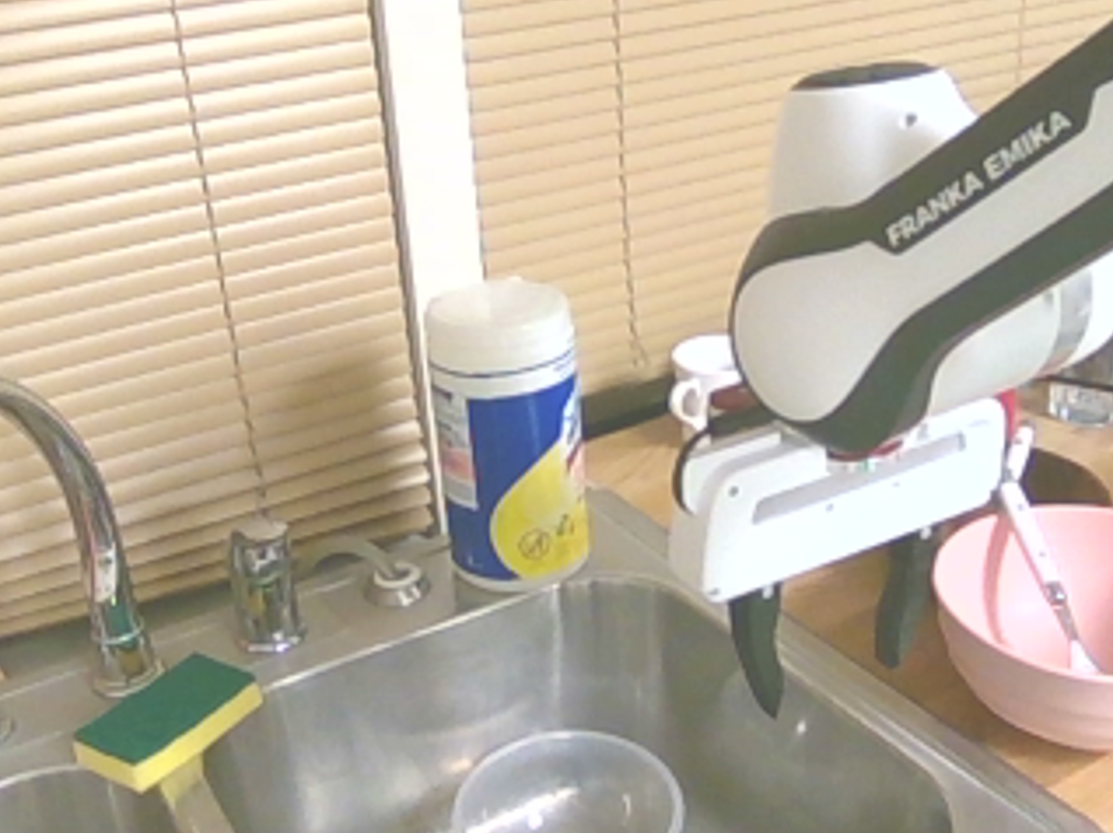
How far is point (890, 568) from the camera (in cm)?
78.5
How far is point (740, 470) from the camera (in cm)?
67.8
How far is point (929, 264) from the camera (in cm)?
49.6
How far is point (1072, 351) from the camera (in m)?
0.586
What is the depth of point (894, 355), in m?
0.516
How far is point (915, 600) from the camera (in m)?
0.784
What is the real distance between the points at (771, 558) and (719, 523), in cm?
4.4
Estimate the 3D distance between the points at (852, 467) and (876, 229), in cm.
23.2
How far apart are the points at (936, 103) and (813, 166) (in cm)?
6.0
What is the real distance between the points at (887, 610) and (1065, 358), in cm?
25.2
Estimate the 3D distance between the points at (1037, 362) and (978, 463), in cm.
19.2
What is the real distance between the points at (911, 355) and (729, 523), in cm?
19.6
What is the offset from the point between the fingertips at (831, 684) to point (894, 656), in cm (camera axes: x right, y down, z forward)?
3.8, -1.5, 0.8
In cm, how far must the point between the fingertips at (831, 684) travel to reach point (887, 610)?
5.3
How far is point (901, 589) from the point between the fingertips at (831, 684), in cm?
6.8
